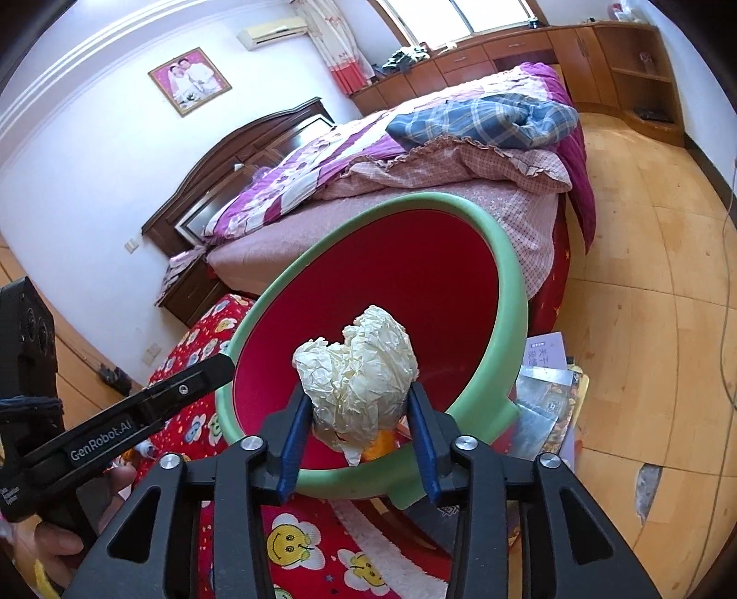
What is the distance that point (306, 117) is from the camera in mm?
2272

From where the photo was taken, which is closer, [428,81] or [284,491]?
[284,491]

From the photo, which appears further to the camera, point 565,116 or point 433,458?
point 565,116

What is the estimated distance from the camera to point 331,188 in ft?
2.71

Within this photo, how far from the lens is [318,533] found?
0.419 feet

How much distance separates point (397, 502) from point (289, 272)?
9.44 inches

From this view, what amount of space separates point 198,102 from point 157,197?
917 mm

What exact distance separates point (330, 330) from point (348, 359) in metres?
0.21

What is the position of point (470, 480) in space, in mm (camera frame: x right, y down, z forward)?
(28, 43, 61)

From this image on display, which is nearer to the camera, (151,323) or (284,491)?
(284,491)

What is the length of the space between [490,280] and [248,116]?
271.6 cm

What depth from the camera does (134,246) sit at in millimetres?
1549

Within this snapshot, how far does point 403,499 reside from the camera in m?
0.12

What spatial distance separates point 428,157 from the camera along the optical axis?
1.542ft

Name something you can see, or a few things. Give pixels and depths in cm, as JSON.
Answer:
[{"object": "bed", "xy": [414, 169], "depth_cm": 51.5}, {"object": "crumpled cream paper wad", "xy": [357, 373], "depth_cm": 10.2}]

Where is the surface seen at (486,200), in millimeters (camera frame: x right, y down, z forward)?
(197, -182, 397)

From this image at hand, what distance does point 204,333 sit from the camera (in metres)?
0.40

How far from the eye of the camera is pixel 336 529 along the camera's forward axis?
0.14m
